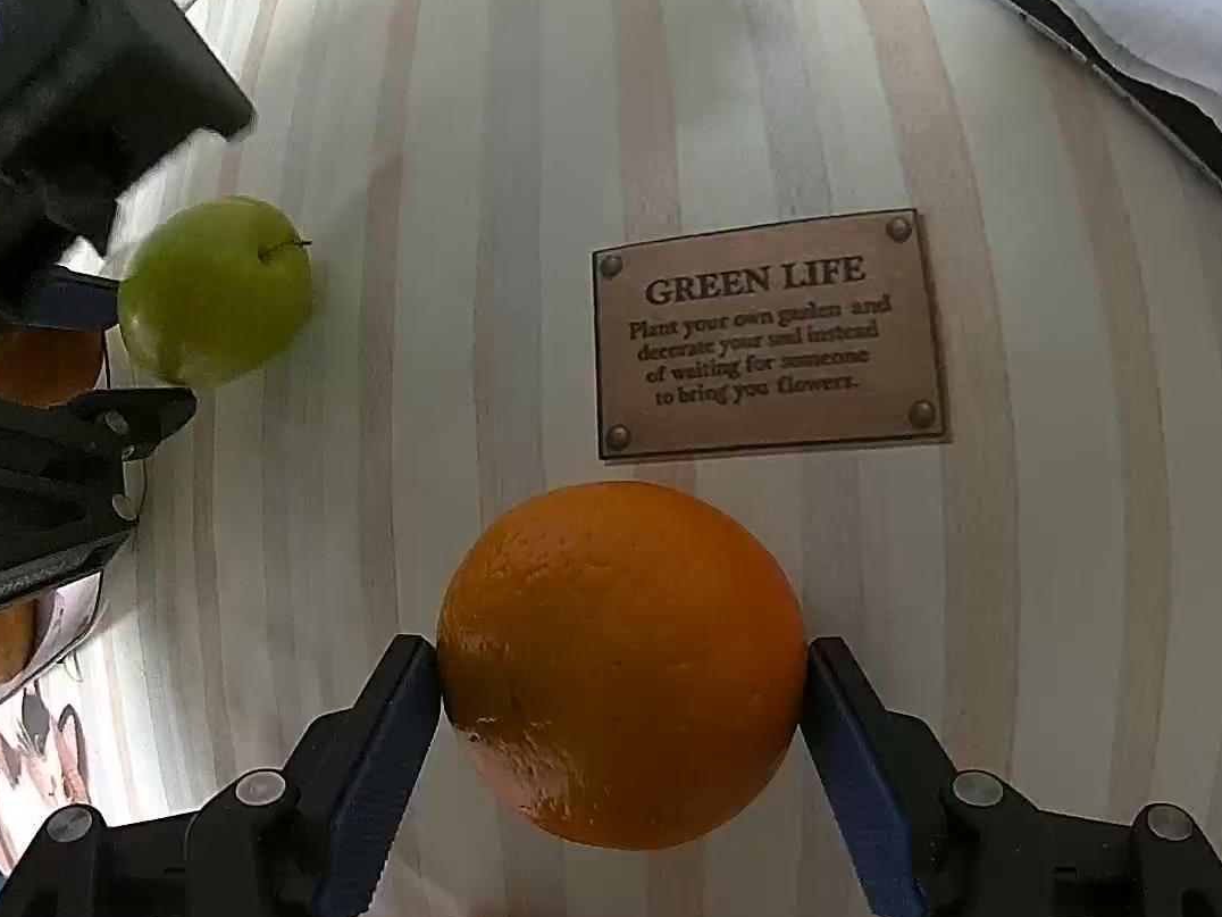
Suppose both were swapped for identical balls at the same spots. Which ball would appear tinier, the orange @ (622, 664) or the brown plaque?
the brown plaque

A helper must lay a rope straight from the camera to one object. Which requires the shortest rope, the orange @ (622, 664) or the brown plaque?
the orange

